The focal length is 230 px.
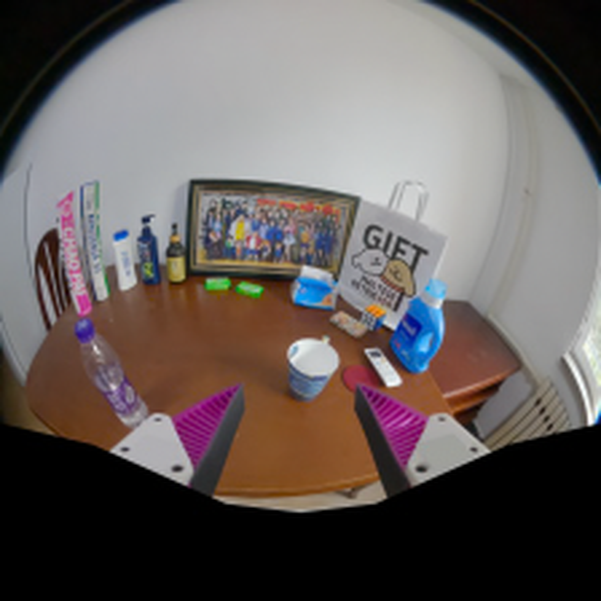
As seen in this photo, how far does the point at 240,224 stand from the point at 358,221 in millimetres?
394

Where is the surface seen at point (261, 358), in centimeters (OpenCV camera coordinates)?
(-9.4, 13.8, 53.1)

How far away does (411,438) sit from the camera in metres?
0.079

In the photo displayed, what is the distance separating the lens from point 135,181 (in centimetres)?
61.3

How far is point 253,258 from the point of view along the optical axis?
2.667 feet

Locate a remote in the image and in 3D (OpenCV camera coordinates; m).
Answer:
[385, 366], at (0.205, 0.166, 0.539)

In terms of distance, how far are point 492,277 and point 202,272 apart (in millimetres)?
1509

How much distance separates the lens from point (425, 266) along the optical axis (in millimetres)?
571

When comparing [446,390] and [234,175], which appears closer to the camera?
[446,390]

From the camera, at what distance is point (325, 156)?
2.357 ft

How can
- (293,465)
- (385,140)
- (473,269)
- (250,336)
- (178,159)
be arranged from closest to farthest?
(293,465) < (250,336) < (178,159) < (385,140) < (473,269)

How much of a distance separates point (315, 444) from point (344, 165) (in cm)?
85.0

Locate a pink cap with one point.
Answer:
(84, 331)

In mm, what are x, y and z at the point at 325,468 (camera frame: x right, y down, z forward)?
(42, 293, 326)

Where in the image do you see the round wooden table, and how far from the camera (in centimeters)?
[189,336], 53.6 centimeters

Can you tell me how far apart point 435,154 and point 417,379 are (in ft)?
2.969

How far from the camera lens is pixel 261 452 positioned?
337mm

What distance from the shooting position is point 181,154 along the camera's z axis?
614 mm

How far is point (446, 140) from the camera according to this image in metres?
0.697

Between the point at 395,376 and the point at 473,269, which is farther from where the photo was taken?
the point at 473,269
